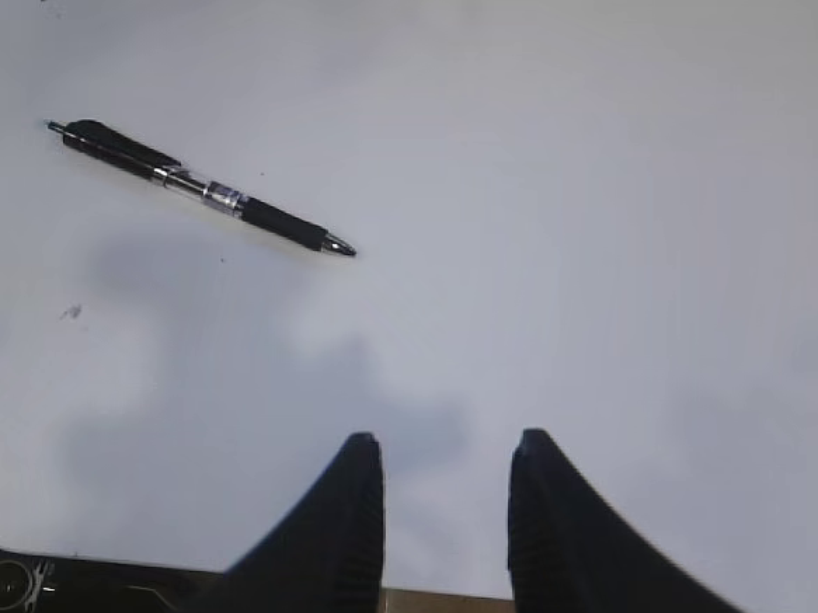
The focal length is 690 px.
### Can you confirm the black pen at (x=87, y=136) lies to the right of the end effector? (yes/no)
No

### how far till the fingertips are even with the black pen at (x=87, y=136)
The fingertips would draw even with the black pen at (x=87, y=136) after a forward move of 216 millimeters.

